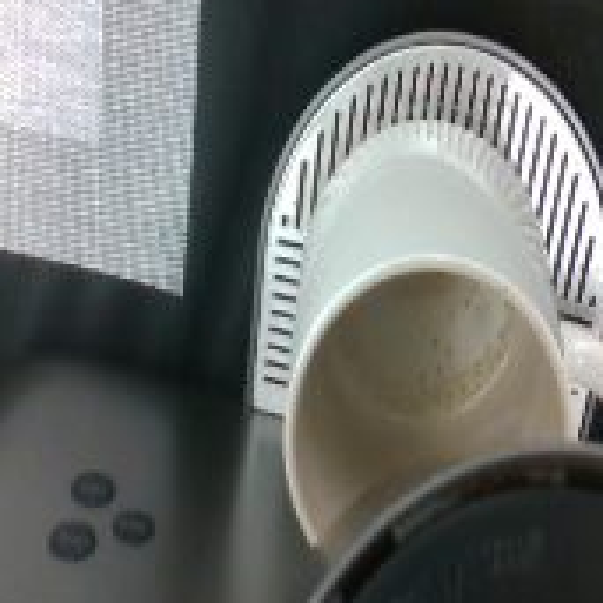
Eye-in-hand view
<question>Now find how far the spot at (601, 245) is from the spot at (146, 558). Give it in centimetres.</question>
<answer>Straight line: 19.6 centimetres.</answer>
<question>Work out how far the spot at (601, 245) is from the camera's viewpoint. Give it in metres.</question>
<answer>The camera is 0.348 metres from the spot at (601, 245).</answer>
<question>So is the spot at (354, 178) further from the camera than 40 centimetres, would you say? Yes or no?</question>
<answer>No.</answer>
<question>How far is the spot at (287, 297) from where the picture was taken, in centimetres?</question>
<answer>The depth is 37.1 centimetres.</answer>
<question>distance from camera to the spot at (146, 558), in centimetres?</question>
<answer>It's 31.9 centimetres away.</answer>
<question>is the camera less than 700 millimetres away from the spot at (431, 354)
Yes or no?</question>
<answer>Yes.</answer>
